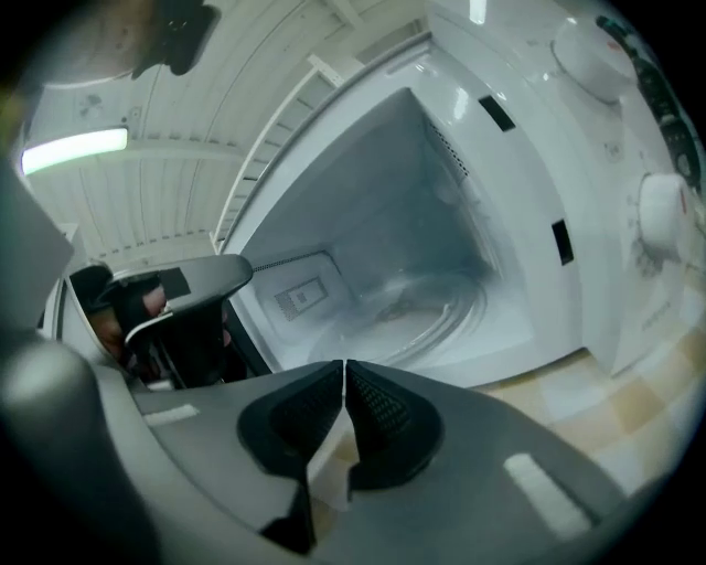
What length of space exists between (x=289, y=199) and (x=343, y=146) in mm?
66

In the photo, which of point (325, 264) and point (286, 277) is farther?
point (325, 264)

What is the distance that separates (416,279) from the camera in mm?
332

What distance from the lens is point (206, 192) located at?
185.6 cm

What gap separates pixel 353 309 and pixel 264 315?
202mm

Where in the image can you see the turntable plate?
[425, 310]

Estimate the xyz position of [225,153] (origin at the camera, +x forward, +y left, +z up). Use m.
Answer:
(1.364, 1.437, 1.450)

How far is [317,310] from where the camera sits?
0.35 meters

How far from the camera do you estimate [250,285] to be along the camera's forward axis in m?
0.23

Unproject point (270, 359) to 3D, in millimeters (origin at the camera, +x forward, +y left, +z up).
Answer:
(213, 115, -114)

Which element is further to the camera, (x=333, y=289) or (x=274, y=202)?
(x=333, y=289)

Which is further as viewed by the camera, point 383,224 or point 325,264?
point 325,264

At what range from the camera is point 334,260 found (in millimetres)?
413

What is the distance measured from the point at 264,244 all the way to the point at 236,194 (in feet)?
4.77

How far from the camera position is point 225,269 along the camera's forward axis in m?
0.11

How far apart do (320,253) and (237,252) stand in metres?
0.22

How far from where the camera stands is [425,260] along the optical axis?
0.32 metres

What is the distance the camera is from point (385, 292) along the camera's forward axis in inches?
14.54
